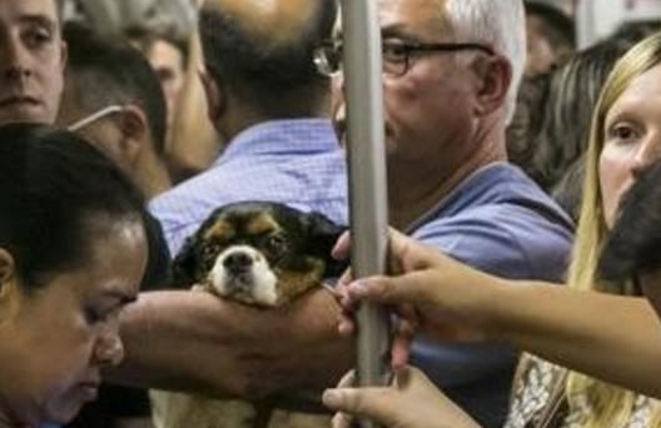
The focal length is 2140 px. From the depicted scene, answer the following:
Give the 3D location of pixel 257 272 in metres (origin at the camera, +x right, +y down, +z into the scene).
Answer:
(-0.08, 0.07, 2.46)

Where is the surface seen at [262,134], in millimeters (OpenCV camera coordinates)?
(-90, -105, 2834)

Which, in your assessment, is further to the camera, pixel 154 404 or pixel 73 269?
pixel 154 404

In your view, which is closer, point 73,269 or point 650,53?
point 73,269

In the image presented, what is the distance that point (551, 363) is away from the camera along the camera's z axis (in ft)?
7.02

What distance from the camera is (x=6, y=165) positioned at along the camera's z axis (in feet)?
6.87

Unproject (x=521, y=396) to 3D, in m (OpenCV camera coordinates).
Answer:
(0.21, 0.20, 2.32)

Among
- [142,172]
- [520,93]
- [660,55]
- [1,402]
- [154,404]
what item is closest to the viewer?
[1,402]

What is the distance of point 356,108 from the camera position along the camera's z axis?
6.04 feet

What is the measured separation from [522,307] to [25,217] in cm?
49

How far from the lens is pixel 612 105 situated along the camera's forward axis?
2.47 metres

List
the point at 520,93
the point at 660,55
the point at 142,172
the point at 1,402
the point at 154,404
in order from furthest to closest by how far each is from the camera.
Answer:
the point at 520,93 > the point at 142,172 > the point at 154,404 > the point at 660,55 > the point at 1,402

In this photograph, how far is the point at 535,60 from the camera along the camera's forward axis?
4703 mm

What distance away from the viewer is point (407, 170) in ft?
8.54

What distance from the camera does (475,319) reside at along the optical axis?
1.97 metres

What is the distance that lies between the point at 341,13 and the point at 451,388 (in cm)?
67

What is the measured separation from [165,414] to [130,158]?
609 millimetres

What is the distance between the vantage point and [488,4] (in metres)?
2.58

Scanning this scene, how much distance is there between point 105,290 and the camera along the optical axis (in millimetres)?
2080

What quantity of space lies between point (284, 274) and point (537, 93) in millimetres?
1772

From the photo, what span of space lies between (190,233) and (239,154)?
16 centimetres

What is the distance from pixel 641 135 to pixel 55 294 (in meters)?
0.72
